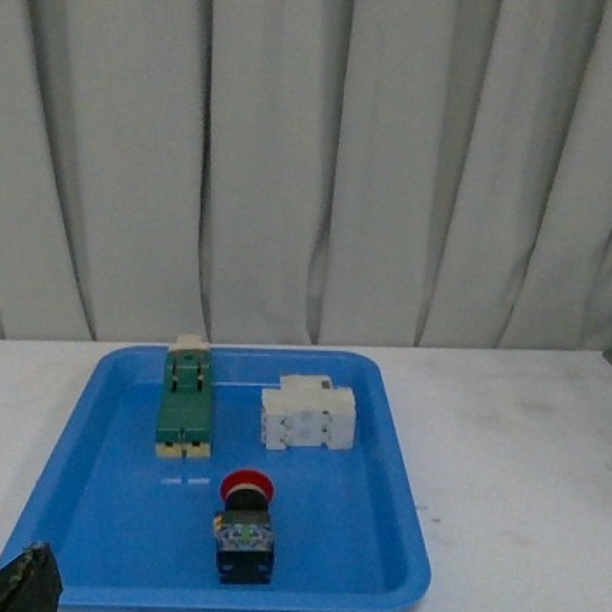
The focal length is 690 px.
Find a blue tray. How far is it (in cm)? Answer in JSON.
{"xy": [123, 512], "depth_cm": 52.0}
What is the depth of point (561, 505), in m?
0.53
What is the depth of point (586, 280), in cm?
69.1
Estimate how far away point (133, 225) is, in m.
0.66
